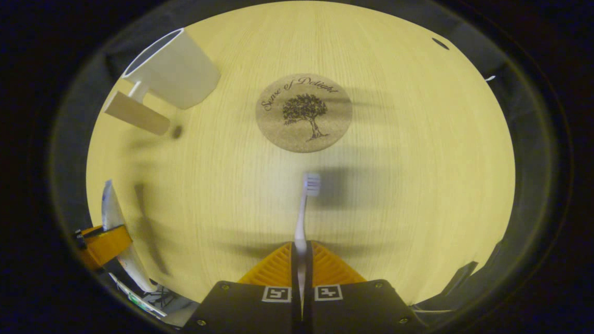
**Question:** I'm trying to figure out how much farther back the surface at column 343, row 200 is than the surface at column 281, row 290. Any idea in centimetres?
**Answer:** 8.3

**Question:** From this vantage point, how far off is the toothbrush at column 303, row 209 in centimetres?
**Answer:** 14.7

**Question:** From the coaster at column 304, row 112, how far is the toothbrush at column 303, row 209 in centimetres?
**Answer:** 10.5

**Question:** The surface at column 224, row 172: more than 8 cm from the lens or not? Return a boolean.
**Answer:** true

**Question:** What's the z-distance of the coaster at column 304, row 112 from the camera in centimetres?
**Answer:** 15.5

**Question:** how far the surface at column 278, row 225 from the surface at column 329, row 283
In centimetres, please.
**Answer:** 8.5

